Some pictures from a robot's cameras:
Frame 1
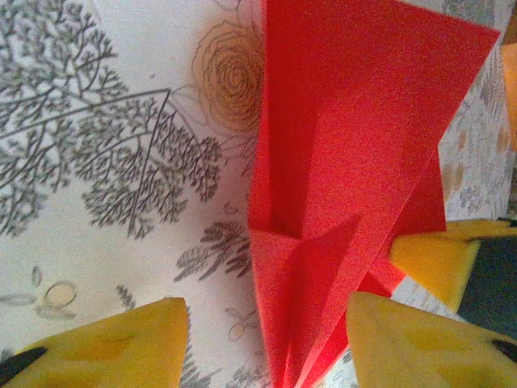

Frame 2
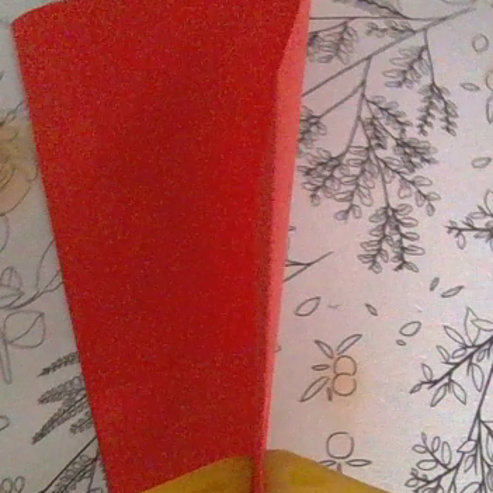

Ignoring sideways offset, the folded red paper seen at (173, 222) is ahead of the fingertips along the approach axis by 4.9 centimeters.
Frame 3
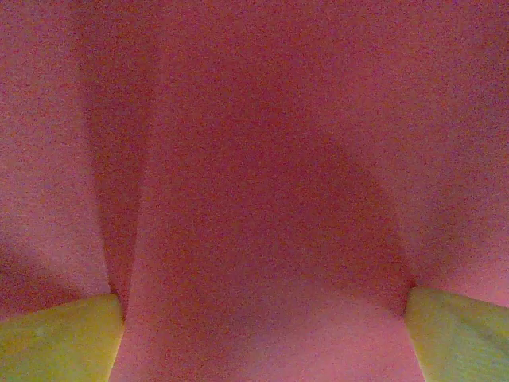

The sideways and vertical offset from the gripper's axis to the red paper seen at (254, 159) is 0.2 centimeters to the left and 4.6 centimeters up.
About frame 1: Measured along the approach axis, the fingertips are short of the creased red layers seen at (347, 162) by 4.3 centimeters.
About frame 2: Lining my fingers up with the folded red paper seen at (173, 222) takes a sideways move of 1.9 centimeters to the left.
